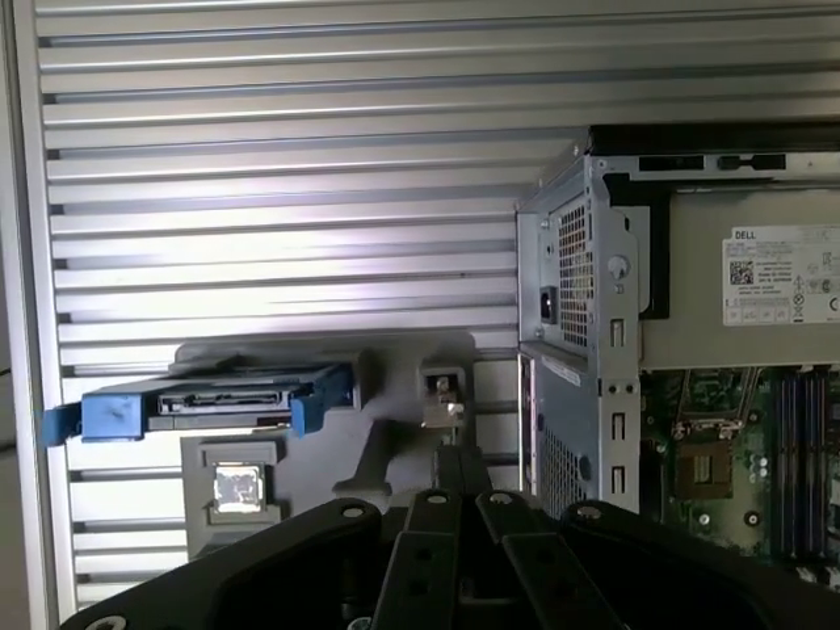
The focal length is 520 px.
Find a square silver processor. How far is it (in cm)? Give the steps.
Position in the image: (238, 482)
Endpoints: (214, 488), (264, 488)
Size in pixels = 264 - 214 = 50 px
Actual size ≈ 3.5 cm
Distance from the camera = focal length * actual size / size in pixels = 520 * 3.5 / 50 = 36.4 cm
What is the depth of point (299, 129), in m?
0.372
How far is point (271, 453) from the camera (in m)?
0.367
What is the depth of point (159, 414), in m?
0.229
